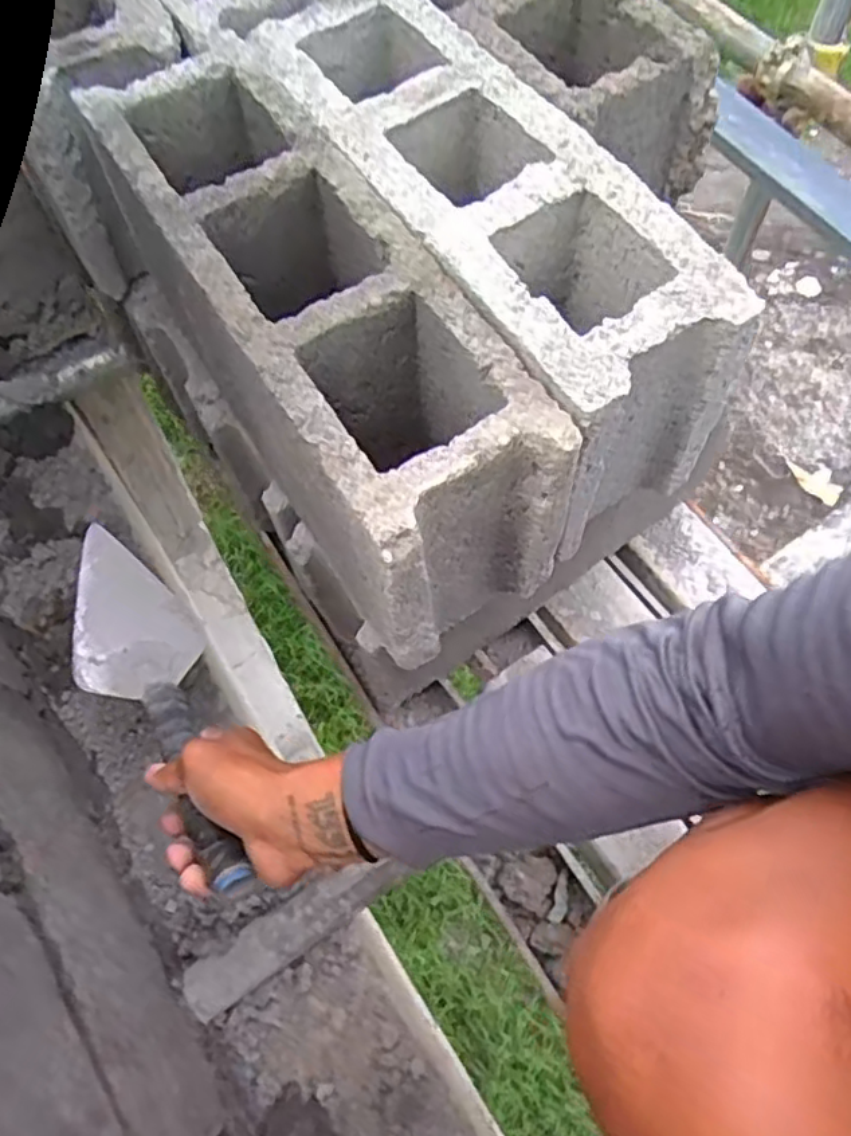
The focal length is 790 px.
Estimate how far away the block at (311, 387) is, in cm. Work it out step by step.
Opposite edges: (187, 59), (503, 591)
True span ≈ 41.5 cm
Span in the image = √((503 - 187)² + (591 - 59)²) = 619 px
Distance from the camera = focal length × true span / span in the image = 790 × 41.5 / 619 = 53.0 cm
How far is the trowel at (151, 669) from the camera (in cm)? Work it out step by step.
Opposite edges: (92, 524), (244, 893)
True span ≈ 29.5 cm
Span in the image = √((244 - 92)² + (893 - 524)²) = 399 px
Distance from the camera = focal length × true span / span in the image = 790 × 29.5 / 399 = 58.4 cm
